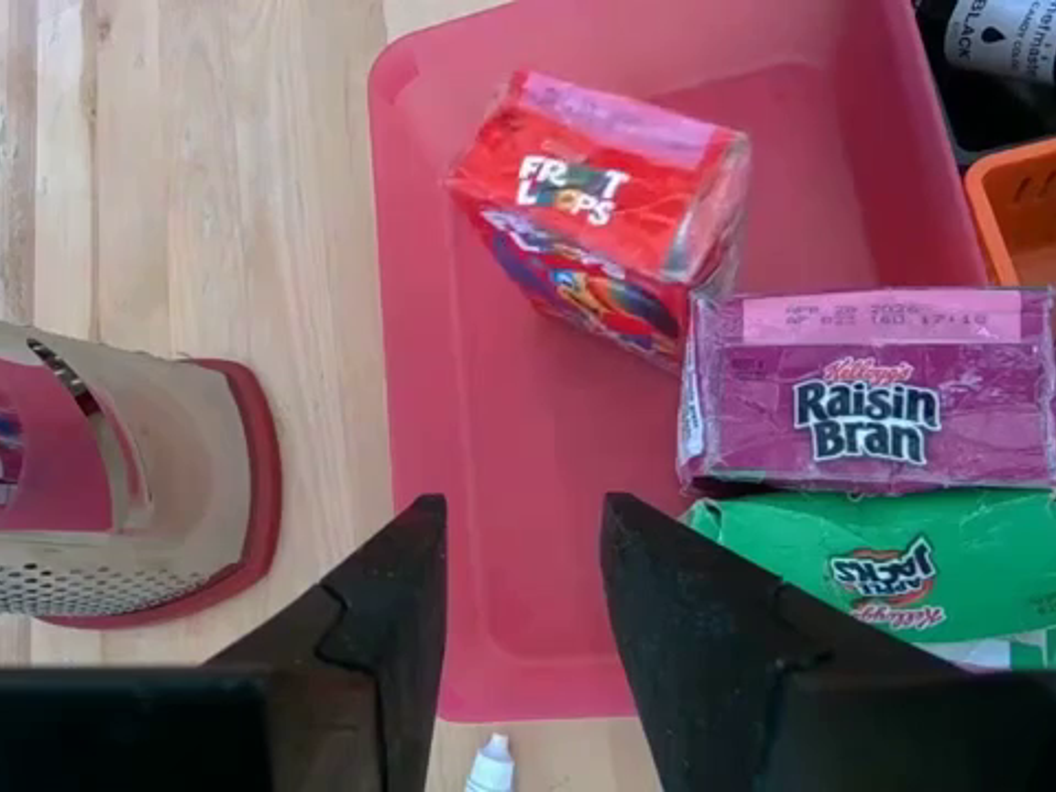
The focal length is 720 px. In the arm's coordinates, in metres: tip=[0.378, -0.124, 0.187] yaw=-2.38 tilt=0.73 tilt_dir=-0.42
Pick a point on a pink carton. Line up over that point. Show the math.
Pink carton: at (872, 390)
Going straight down, the gripper lands at: (633, 582)
Offset right in the image: about 0.065 m
Offset up in the image: about 0.033 m
Image right, in the arm's axes = (cos(yaw), sin(yaw)) = (cos(-2.38), sin(-2.38)) = (-0.724, -0.690)
Image up, in the arm's axes = (-sin(yaw), cos(yaw)) = (0.690, -0.724)
Move = offset right * image right + offset up * image up = 0.065 * (-0.724, -0.690) + 0.033 * (0.690, -0.724) = (-0.024, -0.069) m
New position = tip + move = (0.378, -0.124) + (-0.024, -0.069) = (0.354, -0.193) m
Length of the move = sqrt((-0.024)^2 + (-0.069)^2) = 0.073 m
Lined up before the move (within 0.02 m)? 0.073 >= 0.02, so no
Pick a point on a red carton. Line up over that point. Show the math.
Red carton: at (599, 210)
Going straight down, the gripper lands at: (633, 582)
Offset right in the image: about 0.008 m (measured parallel to the ground, though from here the point appears left of the landing spot)
Offset up in the image: about 0.090 m
Image right, in the arm's axes = (cos(yaw), sin(yaw)) = (cos(-2.38), sin(-2.38)) = (-0.724, -0.690)
Image up, in the arm's axes = (-sin(yaw), cos(yaw)) = (0.690, -0.724)
Move = offset right * image right + offset up * image up = 0.008 * (-0.724, -0.690) + 0.090 * (0.690, -0.724) = (0.056, -0.071) m
New position = tip + move = (0.378, -0.124) + (0.056, -0.071) = (0.434, -0.195) m
Length of the move = sqrt(0.056^2 + (-0.071)^2) = 0.090 m
Lined up before the move (within 0.02 m)? 0.090 >= 0.02, so no
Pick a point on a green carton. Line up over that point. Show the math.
Green carton: at (900, 566)
Going straight down, the gripper lands at: (633, 582)
Offset right in the image: about 0.065 m
Offset up in the image: about -0.004 m
Image right, in the arm's axes = (cos(yaw), sin(yaw)) = (cos(-2.38), sin(-2.38)) = (-0.724, -0.690)
Image up, in the arm's axes = (-sin(yaw), cos(yaw)) = (0.690, -0.724)
Move = offset right * image right + offset up * image up = 0.065 * (-0.724, -0.690) + (-0.004) * (0.690, -0.724) = (-0.050, -0.042) m
New position = tip + move = (0.378, -0.124) + (-0.050, -0.042) = (0.328, -0.166) m
Length of the move = sqrt((-0.050)^2 + (-0.042)^2) = 0.065 m
Lined up before the move (within 0.02 m)? 0.065 >= 0.02, so no
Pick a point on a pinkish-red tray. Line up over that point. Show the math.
Pinkish-red tray: at (482, 496)
Going straight down, the gripper lands at: (633, 582)
Offset right in the image: about -0.060 m
Offset up in the image: about 0.036 m
Image right, in the arm's axes = (cos(yaw), sin(yaw)) = (cos(-2.38), sin(-2.38)) = (-0.724, -0.690)
Image up, in the arm's axes = (-sin(yaw), cos(yaw)) = (0.690, -0.724)
Move = offset right * image right + offset up * image up = -0.060 * (-0.724, -0.690) + 0.036 * (0.690, -0.724) = (0.068, 0.015) m
New position = tip + move = (0.378, -0.124) + (0.068, 0.015) = (0.446, -0.109) m
Length of the move = sqrt(0.068^2 + 0.015^2) = 0.070 m
Lined up before the move (within 0.02 m)? 0.070 >= 0.02, so no
